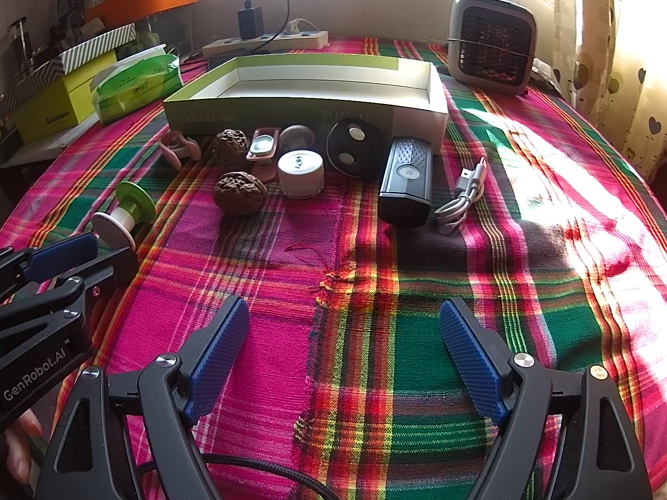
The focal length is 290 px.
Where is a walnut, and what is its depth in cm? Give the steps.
Position in the image: (240, 194)
Endpoints: (240, 171), (240, 215)
Span in pixels = 215 − 171 = 44 px
Actual span ≈ 2.4 cm
Distance = focal length × actual span ÷ span in pixels = 290 × 2.4 ÷ 44 = 15.8 cm
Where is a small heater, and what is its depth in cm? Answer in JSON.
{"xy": [492, 34], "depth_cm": 27.3}
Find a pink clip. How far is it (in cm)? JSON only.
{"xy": [177, 147], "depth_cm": 20.0}
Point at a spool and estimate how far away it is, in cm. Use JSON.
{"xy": [135, 207], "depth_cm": 14.3}
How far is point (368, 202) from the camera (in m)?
0.171
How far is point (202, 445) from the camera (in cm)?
7.7
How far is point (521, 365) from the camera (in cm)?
6.5
